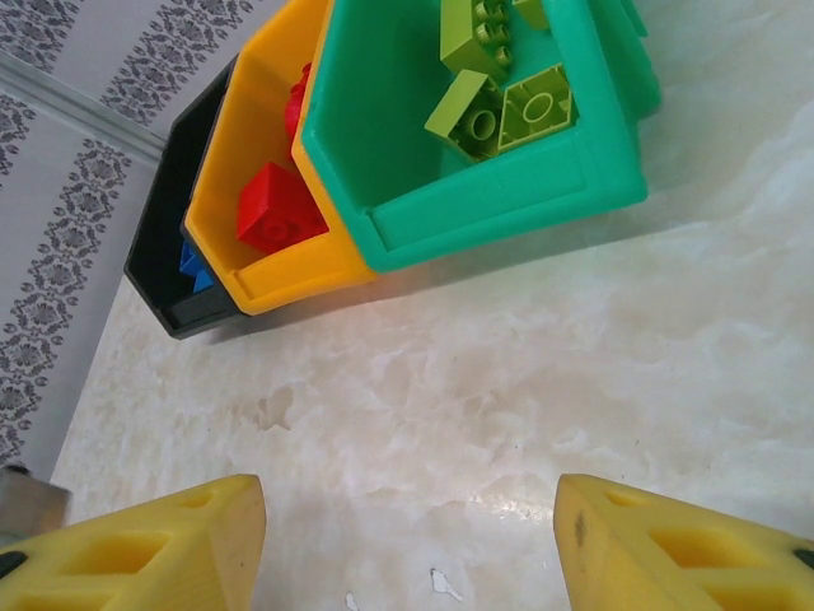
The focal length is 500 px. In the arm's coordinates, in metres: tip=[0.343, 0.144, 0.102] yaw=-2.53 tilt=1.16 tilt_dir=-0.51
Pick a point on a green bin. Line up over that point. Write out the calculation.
Green bin: at (509, 191)
Spot straight below the gripper: (622, 532)
Error right in the image ≈ 0.003 m
Error up in the image ≈ 0.107 m
Image right, in the arm's axes = (cos(yaw), sin(yaw)) = (cos(-2.53), sin(-2.53)) = (-0.819, -0.574)
Image up, in the arm's axes = (-sin(yaw), cos(yaw)) = (0.574, -0.819)
Move = error right × image right + error up × image up = 0.003 × (-0.819, -0.574) + 0.107 × (0.574, -0.819) = (0.059, -0.089) m
New position = tip + move = (0.343, 0.144) + (0.059, -0.089) = (0.402, 0.055) m
Length of the move = √(0.059² + (-0.089)²) = 0.107 m
Lined up before moving (within 0.02 m)? 0.107 ≥ 0.02, so no
